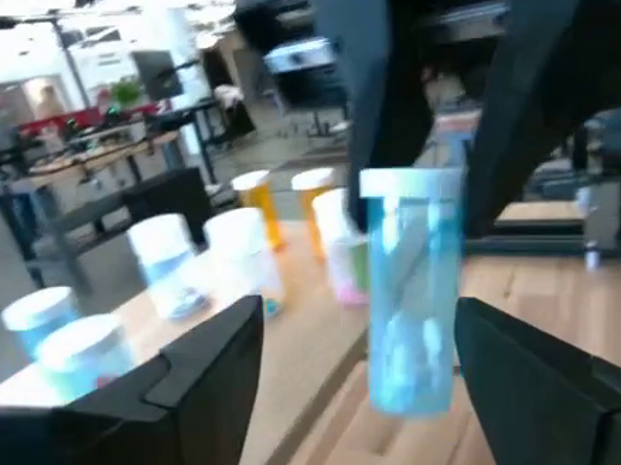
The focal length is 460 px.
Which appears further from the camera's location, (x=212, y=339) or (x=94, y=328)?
(x=94, y=328)

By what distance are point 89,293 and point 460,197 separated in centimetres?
326.6

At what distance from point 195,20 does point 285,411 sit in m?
5.534

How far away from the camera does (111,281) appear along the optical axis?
3096mm

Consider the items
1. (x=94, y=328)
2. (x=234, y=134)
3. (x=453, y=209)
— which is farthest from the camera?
(x=234, y=134)

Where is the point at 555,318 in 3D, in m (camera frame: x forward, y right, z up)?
(0.436, 0.240, -0.084)

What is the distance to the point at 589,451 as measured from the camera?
0.199 feet

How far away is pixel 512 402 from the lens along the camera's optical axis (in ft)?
0.262

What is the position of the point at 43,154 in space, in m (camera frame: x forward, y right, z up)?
(3.343, -1.913, 0.557)

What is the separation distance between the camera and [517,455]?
0.259 feet

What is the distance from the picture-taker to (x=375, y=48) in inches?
5.44

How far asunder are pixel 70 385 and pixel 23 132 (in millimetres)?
3863

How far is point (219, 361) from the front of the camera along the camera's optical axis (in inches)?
2.85

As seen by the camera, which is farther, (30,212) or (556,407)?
(30,212)

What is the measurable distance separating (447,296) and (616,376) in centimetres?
4.5

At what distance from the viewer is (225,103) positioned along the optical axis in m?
4.948

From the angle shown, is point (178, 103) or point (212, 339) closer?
point (212, 339)

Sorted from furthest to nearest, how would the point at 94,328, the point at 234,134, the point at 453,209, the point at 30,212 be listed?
the point at 234,134
the point at 30,212
the point at 94,328
the point at 453,209

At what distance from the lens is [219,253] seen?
0.878ft

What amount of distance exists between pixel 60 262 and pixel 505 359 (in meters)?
3.485

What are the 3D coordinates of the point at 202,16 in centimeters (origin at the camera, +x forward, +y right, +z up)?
(505.9, -116.7, 236.1)

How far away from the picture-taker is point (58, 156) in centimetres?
338.4

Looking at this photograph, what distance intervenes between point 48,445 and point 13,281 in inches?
165.10
